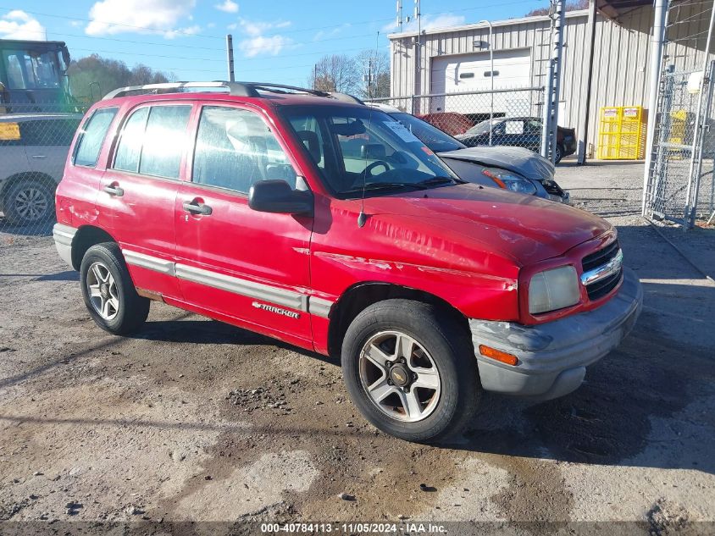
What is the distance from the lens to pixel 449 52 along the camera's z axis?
26.0 meters

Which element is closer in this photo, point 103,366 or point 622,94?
point 103,366

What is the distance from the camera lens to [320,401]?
382 cm

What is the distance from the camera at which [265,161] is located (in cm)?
383

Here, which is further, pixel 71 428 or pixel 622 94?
pixel 622 94

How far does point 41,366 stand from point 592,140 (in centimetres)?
2327

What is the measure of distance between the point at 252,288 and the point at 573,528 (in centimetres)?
227

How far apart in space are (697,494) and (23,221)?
10541 millimetres

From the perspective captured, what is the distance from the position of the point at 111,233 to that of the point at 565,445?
3.64m

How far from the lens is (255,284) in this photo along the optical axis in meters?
3.80

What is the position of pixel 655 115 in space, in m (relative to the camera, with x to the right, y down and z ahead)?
(4.61, -2.36, 9.22)

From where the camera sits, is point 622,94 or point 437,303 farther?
point 622,94

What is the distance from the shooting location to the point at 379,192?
12.0ft

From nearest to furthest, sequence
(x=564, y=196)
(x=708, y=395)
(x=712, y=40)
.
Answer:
(x=708, y=395), (x=564, y=196), (x=712, y=40)

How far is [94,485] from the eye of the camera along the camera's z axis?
9.82ft

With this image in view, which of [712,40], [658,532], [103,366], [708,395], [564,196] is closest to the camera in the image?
[658,532]

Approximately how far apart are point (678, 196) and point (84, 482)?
12.0 m

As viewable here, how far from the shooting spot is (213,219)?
12.9ft

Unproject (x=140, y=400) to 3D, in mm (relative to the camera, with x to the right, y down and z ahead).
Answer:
(-1426, 867, 3905)

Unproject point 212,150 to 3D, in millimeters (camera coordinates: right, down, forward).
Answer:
(-1001, -811, 4098)

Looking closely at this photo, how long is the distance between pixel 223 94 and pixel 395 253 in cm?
196

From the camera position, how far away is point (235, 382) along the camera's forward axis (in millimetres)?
4122

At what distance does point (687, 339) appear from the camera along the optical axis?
468cm
